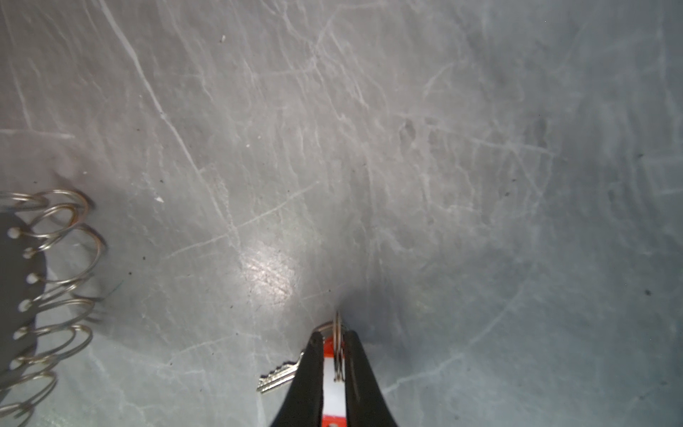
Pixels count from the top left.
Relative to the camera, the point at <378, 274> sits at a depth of 105 mm.
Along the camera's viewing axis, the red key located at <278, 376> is 113 mm out.
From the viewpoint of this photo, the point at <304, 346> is 111 mm away.
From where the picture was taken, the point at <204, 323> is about 113 mm away.
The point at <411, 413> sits 111 mm from the camera.
